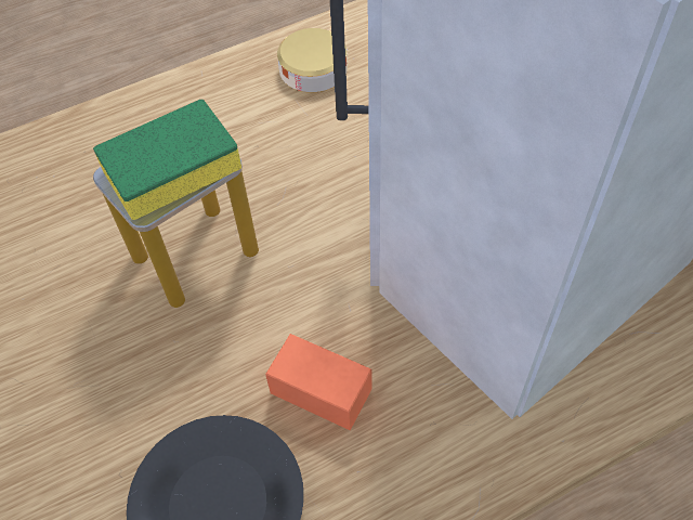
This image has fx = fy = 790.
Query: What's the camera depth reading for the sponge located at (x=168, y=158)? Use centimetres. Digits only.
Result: 69.2
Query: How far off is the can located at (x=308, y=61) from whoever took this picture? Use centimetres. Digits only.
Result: 95.3
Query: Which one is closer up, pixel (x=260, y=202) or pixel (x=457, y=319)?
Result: pixel (x=457, y=319)
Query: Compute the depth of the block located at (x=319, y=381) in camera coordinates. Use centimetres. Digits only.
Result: 70.9
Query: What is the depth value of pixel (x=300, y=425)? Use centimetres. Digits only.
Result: 73.3
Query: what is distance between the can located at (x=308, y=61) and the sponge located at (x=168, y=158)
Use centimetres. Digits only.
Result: 32.0
